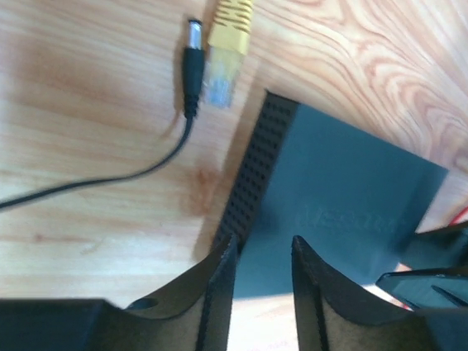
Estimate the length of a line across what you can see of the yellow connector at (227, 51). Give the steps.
True span ≈ 1.4 cm
Edge pixels: (210, 49), (246, 54)
Span in pixels = √((246 − 210)² + (54 − 49)²) = 36 px
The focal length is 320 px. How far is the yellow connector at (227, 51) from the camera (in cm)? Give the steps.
Distance from the camera = focal length × true span ÷ span in pixels = 320 × 1.4 ÷ 36 = 12.4 cm
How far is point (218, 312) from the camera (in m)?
0.095
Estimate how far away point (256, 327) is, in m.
0.225
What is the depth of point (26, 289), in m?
0.126
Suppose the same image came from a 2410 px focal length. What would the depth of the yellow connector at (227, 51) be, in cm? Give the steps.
Distance from the camera = focal length × true span ÷ span in pixels = 2410 × 1.4 ÷ 36 = 93.7 cm
